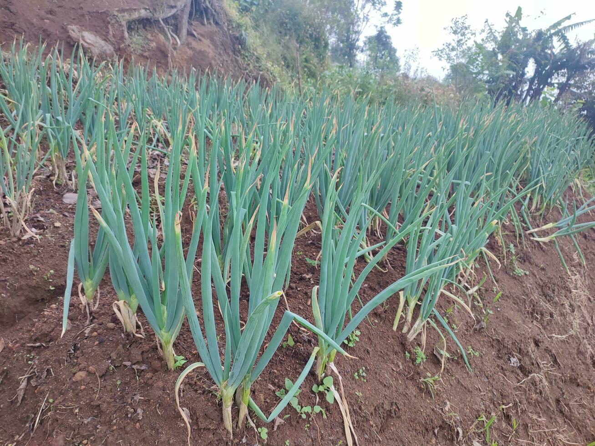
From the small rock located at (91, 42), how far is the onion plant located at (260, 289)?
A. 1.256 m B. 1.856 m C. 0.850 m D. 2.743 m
D. 2.743 m
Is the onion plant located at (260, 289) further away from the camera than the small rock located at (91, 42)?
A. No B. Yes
A. No
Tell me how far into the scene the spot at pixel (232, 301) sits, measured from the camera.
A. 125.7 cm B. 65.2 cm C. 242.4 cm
B. 65.2 cm
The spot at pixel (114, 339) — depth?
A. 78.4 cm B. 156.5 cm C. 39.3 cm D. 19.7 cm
A. 78.4 cm
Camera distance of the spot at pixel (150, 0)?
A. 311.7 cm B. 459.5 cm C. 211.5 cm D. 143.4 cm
A. 311.7 cm
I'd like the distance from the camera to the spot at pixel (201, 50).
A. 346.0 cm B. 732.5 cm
A. 346.0 cm
